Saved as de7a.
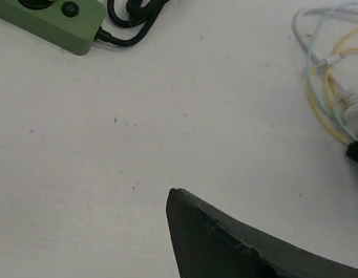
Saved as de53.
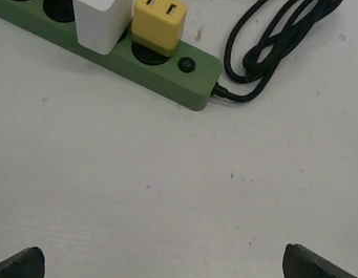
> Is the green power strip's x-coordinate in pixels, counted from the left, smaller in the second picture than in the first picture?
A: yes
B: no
B
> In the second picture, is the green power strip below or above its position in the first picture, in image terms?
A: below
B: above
A
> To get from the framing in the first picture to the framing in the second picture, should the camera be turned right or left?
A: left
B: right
A
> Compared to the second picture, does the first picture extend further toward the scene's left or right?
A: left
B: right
B
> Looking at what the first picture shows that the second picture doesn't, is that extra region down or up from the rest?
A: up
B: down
B
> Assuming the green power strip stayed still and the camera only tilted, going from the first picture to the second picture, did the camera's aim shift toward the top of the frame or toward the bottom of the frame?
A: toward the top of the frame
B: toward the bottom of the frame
A
